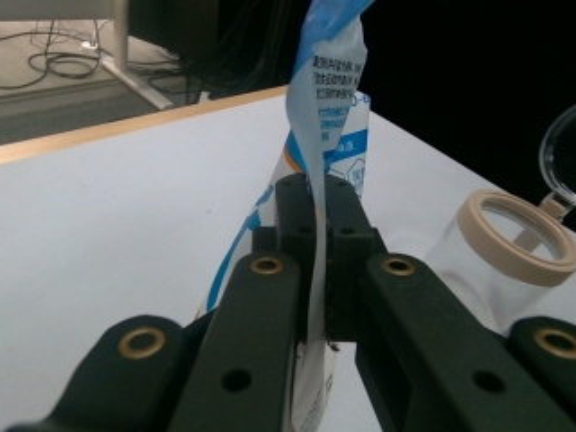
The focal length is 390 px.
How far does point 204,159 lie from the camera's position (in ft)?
1.273

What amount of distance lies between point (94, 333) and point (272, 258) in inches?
7.59

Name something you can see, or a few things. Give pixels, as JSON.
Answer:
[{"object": "blue-and-white printed plastic pouch", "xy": [326, 108]}]

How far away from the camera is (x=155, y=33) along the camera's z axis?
6.111 ft

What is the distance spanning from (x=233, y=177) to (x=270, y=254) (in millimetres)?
303

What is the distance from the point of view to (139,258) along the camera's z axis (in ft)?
0.908

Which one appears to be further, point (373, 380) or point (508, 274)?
point (508, 274)

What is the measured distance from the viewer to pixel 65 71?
1.728 metres

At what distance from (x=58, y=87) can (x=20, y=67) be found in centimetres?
21.5

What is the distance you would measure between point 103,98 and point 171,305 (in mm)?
1659

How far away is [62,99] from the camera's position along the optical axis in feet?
5.069

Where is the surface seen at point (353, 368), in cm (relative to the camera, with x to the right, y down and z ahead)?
(4.4, 10.1, 25.9)

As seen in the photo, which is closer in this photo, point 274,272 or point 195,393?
point 195,393

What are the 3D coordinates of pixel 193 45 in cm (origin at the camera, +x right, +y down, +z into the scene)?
(-44.6, -80.2, 182.2)

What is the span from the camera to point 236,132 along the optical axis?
444 millimetres

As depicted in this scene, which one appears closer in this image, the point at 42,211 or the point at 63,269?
the point at 63,269

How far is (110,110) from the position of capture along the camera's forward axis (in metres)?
1.587

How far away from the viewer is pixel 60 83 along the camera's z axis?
5.369 ft
